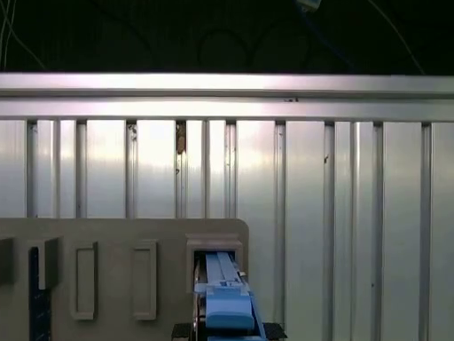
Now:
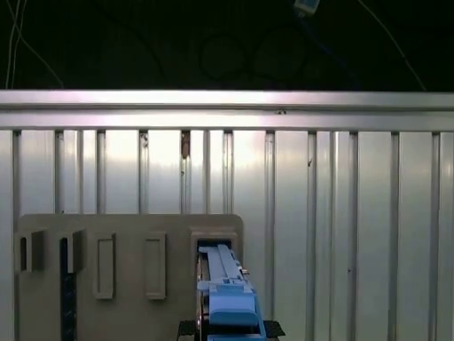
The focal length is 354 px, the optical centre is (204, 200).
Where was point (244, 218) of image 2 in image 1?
[249, 223]
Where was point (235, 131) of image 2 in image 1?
[239, 122]
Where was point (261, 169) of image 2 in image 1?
[269, 165]
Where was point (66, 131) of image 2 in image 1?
[40, 122]
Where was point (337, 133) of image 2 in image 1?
[358, 124]
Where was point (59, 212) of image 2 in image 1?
[32, 217]
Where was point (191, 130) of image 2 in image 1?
[188, 120]
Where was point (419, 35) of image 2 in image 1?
[427, 30]
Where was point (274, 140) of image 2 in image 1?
[285, 132]
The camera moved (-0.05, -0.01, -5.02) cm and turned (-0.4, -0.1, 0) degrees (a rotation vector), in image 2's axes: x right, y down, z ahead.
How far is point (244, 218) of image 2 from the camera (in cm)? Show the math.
Match in image 1: (249, 223)
Lens distortion: small
With the camera's turn undone = (249, 223) rotated by (0.4, 0.1, 0) degrees = (250, 221)
Parallax in x = 250 - 244 = 6 px, too small to triangulate
Depth by eye: about 33.4 cm
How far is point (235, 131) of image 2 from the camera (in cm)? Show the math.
Match in image 1: (239, 122)
Lens distortion: small
With the camera's turn undone = (239, 122) rotated by (0.4, 0.1, 0) degrees = (240, 119)
Parallax in y = 119 - 131 = -12 px
Pixels from centre = 119 - 200 = -81 px
Depth = (focal length * move down - pixels from centre * move ahead) / parallax = (354 * (-0.01) - (-81) * (-5.02)) / (-12) = (-3.54 - 406.62) / (-12) = -410.16 / (-12) = 34.2 cm
